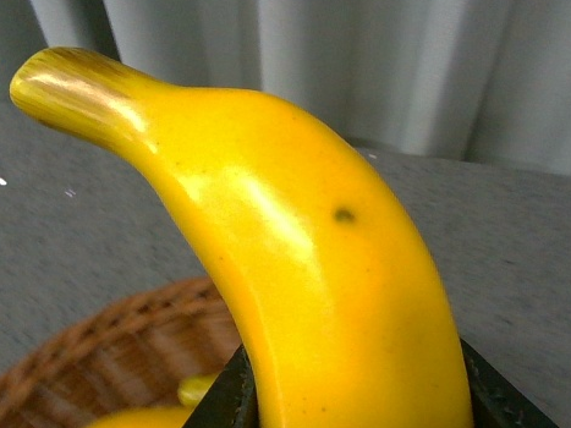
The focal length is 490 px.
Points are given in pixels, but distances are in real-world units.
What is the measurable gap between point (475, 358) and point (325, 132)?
0.05 m

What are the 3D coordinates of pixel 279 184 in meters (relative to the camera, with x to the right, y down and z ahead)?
(-0.001, -0.005, 0.077)

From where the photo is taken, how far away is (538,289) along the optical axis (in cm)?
29.8

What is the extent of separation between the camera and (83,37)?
390 millimetres

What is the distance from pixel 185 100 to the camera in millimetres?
90

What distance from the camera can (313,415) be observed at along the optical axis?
0.07 m

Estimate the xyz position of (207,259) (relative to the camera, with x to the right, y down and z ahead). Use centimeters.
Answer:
(-1.3, 0.8, 8.3)

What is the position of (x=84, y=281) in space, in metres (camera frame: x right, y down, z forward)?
(-0.125, 0.042, 0.302)

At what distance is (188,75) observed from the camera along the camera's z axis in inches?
16.52

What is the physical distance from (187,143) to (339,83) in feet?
1.11

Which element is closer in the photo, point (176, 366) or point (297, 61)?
point (176, 366)

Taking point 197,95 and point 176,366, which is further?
point 176,366

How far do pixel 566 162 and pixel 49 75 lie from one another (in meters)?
0.40

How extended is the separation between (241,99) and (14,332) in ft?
0.84

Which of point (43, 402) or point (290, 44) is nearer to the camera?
point (43, 402)

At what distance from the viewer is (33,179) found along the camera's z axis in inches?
14.64

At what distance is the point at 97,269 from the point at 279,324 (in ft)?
0.87

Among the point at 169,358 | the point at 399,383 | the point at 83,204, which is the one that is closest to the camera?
the point at 399,383

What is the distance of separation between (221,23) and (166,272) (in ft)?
0.69

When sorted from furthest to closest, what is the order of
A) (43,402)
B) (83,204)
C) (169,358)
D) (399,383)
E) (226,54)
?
(226,54), (83,204), (169,358), (43,402), (399,383)

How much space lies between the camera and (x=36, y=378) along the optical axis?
194 mm

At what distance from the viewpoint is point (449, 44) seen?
336 millimetres

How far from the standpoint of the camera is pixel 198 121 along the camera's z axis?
0.09 metres
